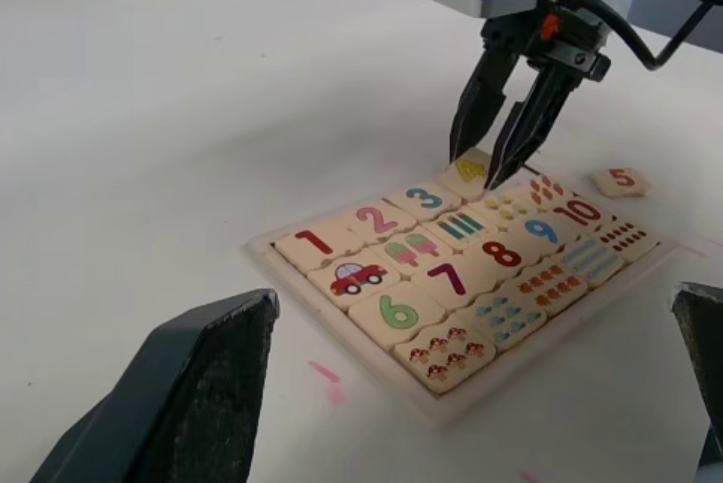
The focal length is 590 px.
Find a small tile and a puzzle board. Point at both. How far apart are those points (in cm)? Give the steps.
Small tile: at (448, 350), depth ≈ 23.8 cm
Puzzle board: at (445, 281), depth ≈ 27.1 cm
Offset in the image plane ≈ 2.6 cm
Depth offset = 27.1 - 23.8 = 3.3 cm
Straight-line distance = sqrt(offset in the image plane^2 + depth offset^2) = sqrt(2.6^2 + 3.3^2) = 4.2 cm
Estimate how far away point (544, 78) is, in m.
0.308
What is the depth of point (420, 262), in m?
0.279
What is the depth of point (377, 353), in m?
0.231
